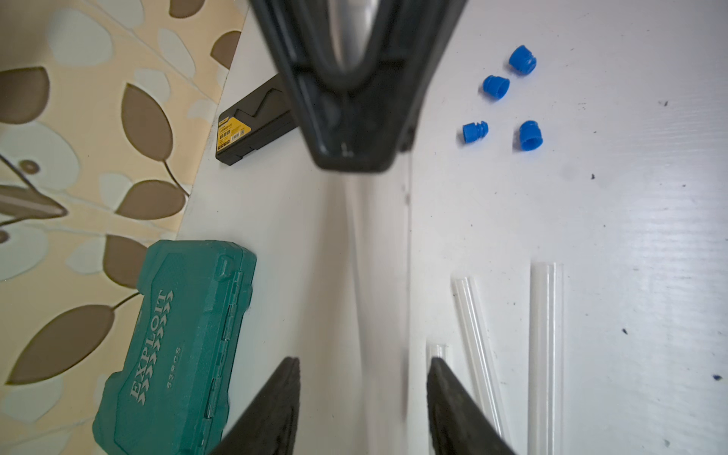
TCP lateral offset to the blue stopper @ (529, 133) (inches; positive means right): +5.4
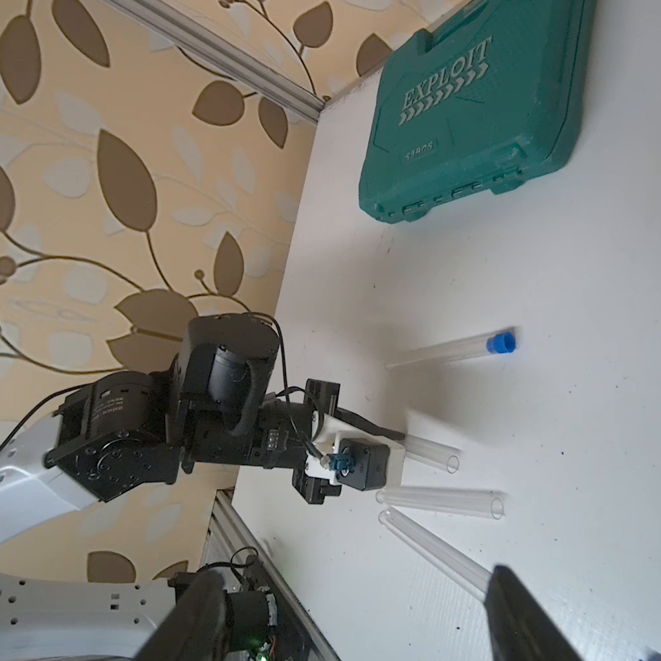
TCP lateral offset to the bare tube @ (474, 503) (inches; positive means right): +4.1
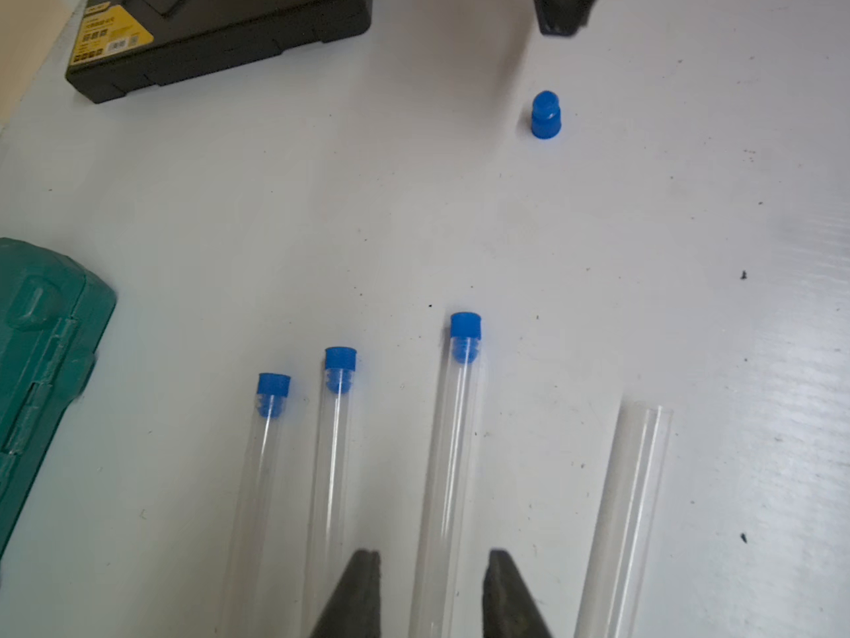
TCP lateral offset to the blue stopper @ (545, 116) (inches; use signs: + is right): +2.3
